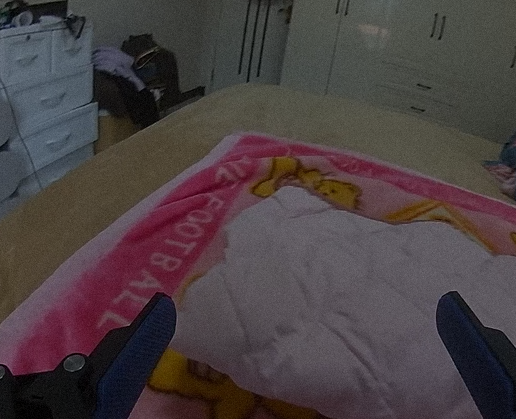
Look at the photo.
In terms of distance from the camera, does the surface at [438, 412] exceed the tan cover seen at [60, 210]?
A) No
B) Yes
A

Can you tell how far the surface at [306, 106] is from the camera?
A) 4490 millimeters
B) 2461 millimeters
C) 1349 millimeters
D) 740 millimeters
C

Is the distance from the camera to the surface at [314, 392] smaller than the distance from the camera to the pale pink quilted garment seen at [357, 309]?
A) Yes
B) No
A

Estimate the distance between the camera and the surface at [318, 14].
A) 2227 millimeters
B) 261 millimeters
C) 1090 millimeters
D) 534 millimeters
A

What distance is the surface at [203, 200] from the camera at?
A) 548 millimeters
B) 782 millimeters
A

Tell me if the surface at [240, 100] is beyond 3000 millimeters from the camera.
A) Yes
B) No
B

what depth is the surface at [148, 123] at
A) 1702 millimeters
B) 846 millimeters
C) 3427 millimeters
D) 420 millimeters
A

